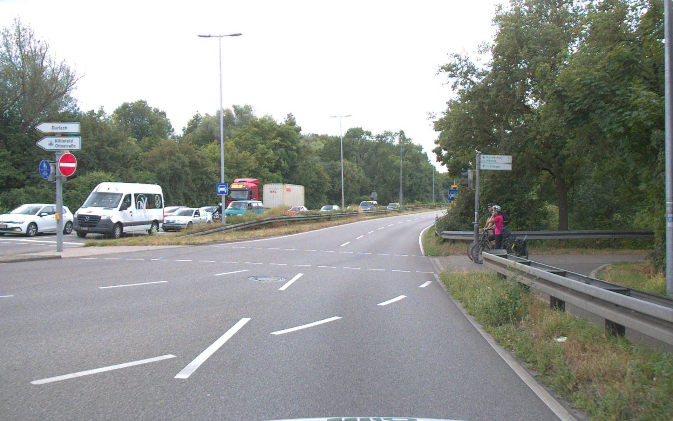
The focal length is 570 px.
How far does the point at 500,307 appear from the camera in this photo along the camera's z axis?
788 centimetres

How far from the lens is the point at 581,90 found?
14012mm

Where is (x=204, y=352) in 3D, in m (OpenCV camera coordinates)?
(-1.48, 1.48, 6.07)

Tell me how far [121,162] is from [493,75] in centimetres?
4375

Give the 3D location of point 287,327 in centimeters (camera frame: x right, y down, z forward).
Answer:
(-73, 154, 759)

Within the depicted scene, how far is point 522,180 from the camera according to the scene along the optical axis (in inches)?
943

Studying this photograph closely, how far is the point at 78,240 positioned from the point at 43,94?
1335 inches

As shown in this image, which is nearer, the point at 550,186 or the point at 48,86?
the point at 550,186

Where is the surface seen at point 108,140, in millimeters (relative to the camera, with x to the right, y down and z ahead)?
(-22430, -6084, 54339)

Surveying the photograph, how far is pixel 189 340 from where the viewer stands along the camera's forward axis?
6.63m

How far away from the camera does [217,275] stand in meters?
13.1

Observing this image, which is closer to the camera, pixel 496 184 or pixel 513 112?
pixel 513 112

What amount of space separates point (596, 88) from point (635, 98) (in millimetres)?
1439

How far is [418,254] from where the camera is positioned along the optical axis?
22012mm

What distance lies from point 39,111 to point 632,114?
5642 cm

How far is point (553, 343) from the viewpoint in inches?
221

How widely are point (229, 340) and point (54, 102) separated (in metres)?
56.1

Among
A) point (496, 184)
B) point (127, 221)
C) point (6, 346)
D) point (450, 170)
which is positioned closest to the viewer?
point (6, 346)

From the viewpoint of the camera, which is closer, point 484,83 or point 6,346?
point 6,346

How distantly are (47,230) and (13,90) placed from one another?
3576 centimetres

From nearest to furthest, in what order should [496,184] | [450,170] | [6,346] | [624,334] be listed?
[6,346] → [624,334] → [496,184] → [450,170]

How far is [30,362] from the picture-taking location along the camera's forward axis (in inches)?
215

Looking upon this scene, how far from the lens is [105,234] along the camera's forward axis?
1045 inches
